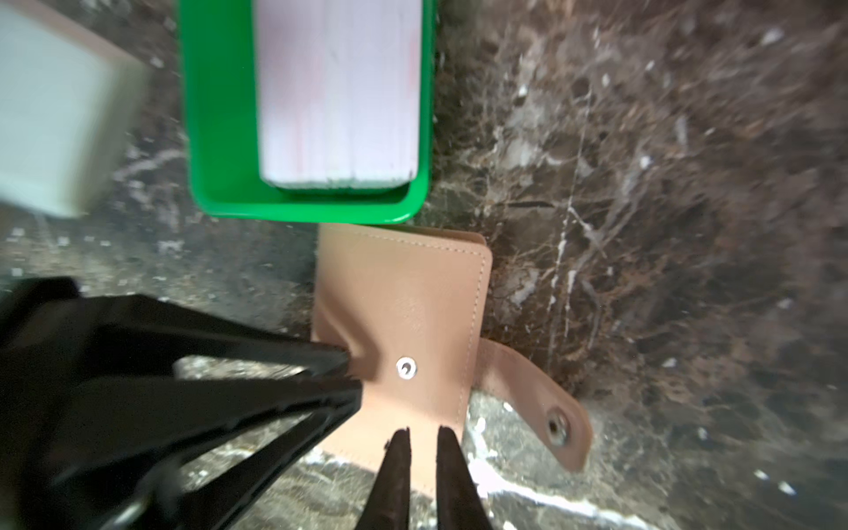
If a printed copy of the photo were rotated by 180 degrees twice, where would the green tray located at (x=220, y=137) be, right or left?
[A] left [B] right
A
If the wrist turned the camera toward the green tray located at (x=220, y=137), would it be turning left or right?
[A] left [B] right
A
